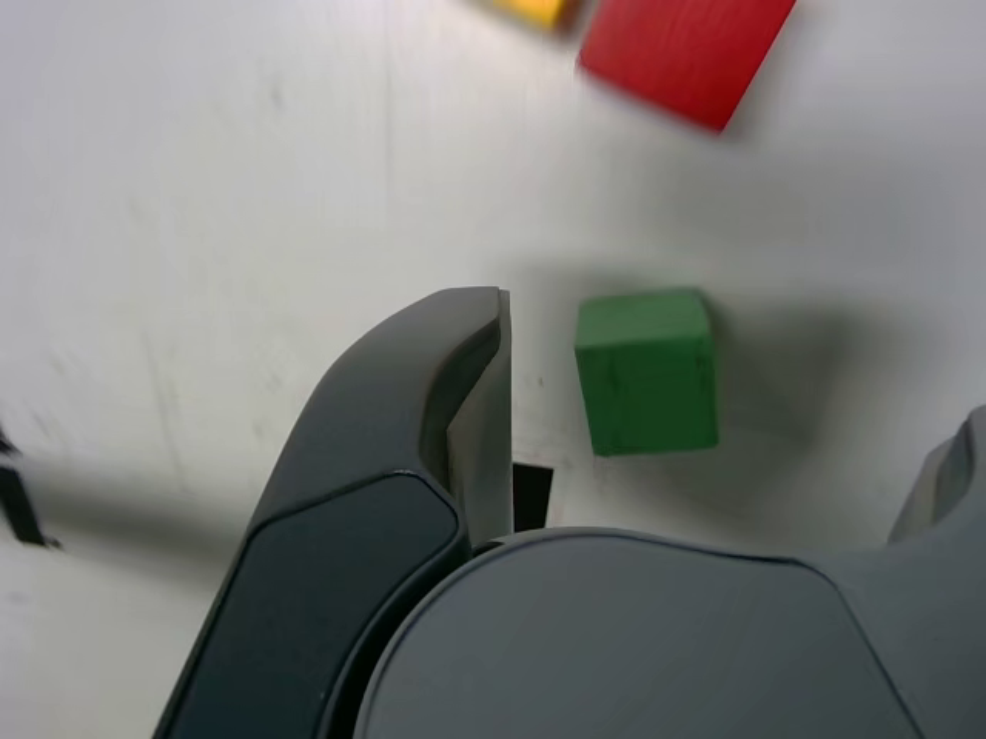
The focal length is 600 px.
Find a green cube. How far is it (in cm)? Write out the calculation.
Position in the image: (650, 373)
Edges: (580, 381), (716, 364)
Size in the image = √((716 - 580)² + (381 - 364)²) = 137 px
True size ≈ 3.7 cm
Distance from the camera = focal length · true size / size in the image = 600 · 3.7 / 137 = 16.2 cm
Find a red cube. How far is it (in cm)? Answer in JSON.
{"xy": [689, 50], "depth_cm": 13.7}
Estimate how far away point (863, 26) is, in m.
0.157
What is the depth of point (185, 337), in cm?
25.0
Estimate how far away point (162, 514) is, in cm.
30.6
